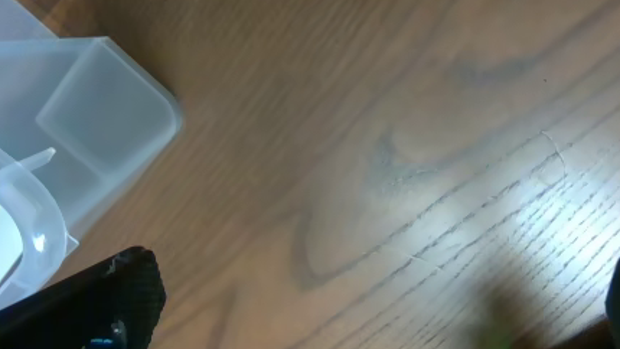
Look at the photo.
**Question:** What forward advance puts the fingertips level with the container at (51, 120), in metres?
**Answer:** about 0.191 m

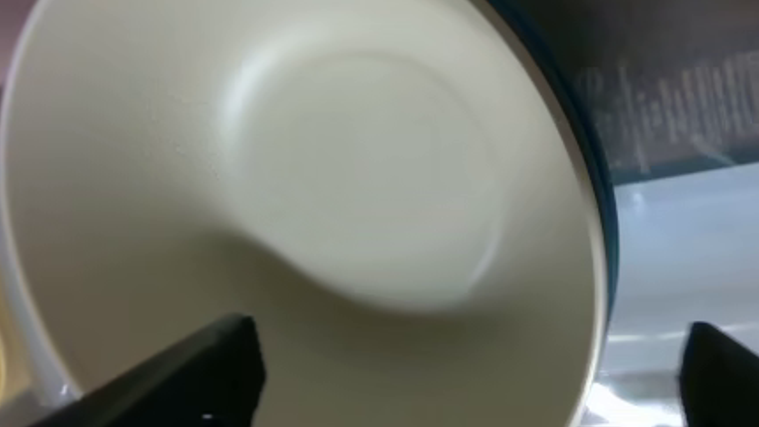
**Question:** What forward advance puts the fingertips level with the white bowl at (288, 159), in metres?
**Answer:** about 0.121 m

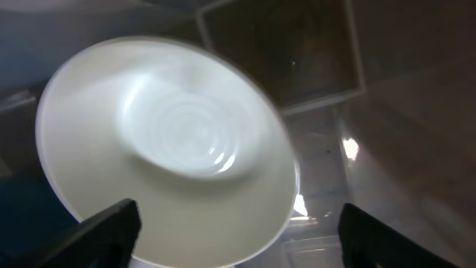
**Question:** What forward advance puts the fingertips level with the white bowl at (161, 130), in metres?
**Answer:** about 0.067 m

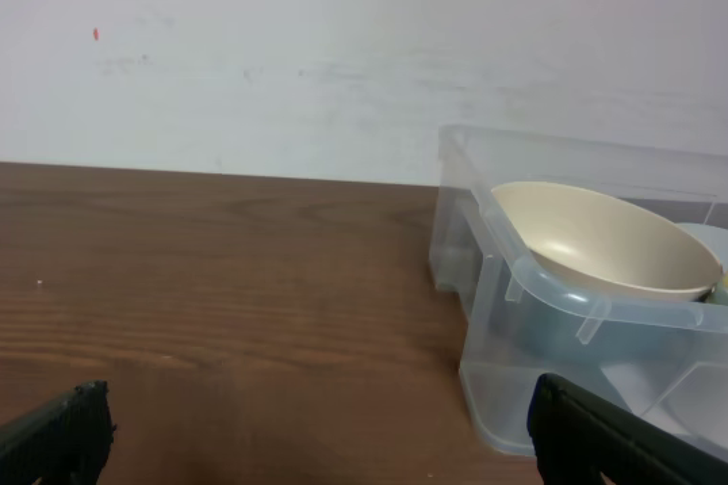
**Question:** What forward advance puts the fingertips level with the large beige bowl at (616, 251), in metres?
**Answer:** about 0.277 m

